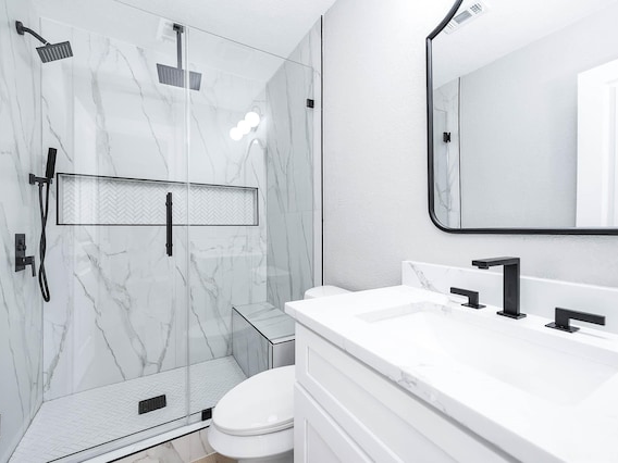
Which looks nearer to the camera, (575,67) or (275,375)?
(575,67)

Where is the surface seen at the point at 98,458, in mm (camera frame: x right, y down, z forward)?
(-951, 1024, 1286)

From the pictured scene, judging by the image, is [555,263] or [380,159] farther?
[380,159]

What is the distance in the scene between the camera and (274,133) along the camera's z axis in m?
2.16

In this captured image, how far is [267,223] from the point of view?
222 centimetres

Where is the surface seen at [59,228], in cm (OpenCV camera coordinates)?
(-148, -2, 169)

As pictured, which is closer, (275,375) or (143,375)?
(275,375)

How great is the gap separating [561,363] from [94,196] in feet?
7.26

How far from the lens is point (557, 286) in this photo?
737mm

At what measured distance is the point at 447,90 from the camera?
104cm

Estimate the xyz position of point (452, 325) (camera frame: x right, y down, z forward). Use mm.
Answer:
(401, 263, 818)

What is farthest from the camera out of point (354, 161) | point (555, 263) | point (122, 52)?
point (122, 52)

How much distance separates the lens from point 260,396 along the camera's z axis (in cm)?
110

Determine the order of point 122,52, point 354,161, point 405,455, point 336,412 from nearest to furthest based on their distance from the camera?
1. point 405,455
2. point 336,412
3. point 354,161
4. point 122,52

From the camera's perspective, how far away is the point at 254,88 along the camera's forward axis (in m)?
2.17

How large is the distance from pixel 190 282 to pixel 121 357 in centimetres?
62

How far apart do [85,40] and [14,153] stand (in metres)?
0.86

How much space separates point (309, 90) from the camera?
6.32 feet

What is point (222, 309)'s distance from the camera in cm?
207

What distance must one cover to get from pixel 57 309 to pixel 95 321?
211mm

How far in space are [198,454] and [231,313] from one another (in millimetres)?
855

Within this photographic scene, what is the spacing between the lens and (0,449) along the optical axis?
119 cm

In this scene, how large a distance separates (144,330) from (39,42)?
177 cm
